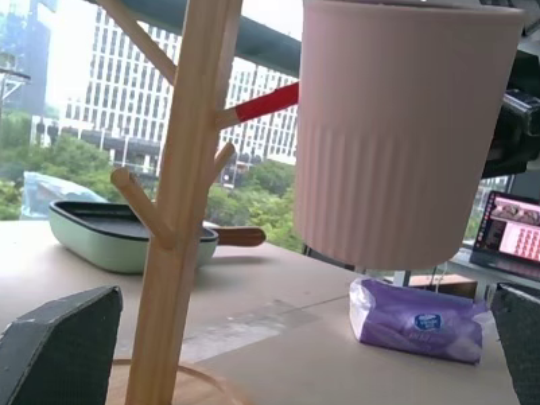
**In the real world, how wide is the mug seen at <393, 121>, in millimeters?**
around 83mm

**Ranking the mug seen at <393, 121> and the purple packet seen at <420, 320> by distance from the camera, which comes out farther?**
the purple packet

